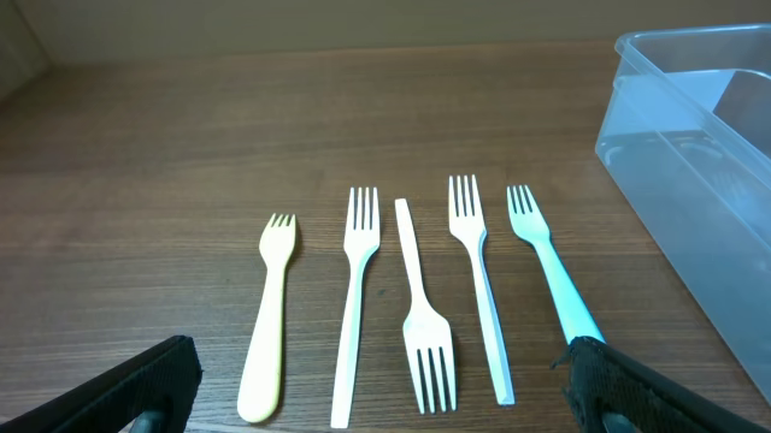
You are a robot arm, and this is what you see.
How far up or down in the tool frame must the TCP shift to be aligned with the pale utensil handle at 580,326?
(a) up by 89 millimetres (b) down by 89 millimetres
b
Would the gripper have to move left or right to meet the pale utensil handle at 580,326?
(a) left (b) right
b
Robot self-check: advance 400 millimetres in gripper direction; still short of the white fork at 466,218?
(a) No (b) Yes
a
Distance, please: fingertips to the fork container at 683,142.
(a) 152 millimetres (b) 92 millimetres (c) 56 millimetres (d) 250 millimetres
d
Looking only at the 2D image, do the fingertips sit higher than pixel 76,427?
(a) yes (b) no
a
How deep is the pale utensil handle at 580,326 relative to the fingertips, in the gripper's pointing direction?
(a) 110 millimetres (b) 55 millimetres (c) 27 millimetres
a
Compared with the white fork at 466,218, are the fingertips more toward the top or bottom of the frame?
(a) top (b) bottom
b
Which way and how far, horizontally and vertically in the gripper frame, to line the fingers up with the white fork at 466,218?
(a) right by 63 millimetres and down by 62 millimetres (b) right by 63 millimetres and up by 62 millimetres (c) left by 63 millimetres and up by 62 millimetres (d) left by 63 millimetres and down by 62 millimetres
a
